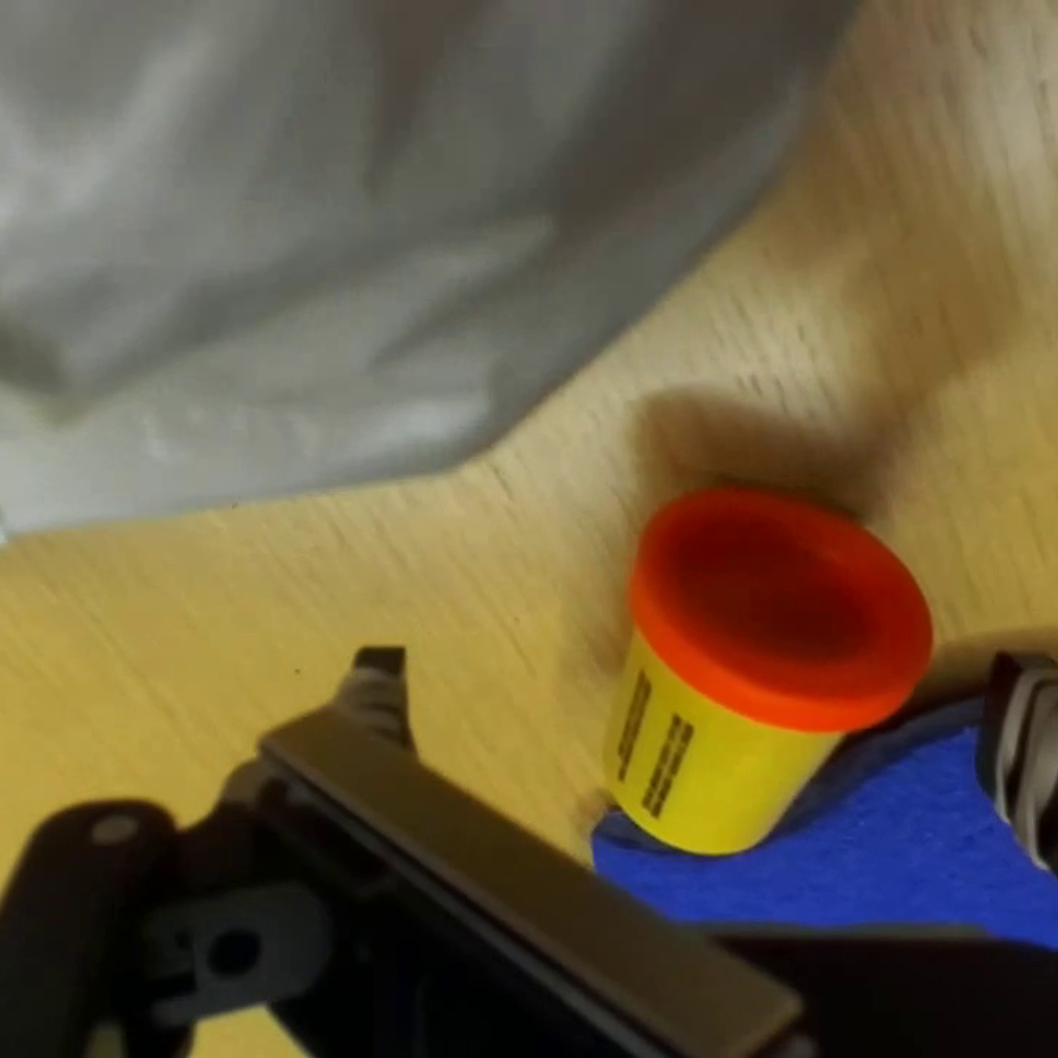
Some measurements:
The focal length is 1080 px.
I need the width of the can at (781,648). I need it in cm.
4.6 centimetres.
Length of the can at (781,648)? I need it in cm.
6.5 centimetres.
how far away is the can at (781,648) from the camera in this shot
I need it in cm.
17.2 centimetres.
